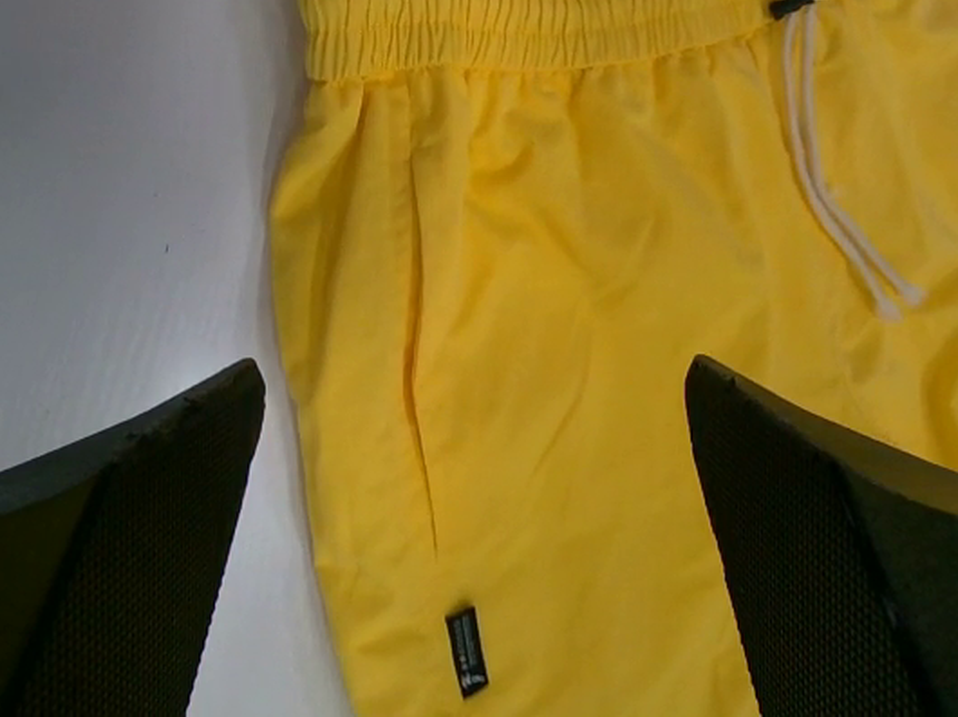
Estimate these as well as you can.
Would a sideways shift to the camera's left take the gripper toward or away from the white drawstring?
away from
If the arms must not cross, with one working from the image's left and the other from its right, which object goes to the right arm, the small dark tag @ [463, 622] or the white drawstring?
the white drawstring
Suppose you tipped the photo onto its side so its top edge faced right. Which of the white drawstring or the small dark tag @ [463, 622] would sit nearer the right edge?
the white drawstring
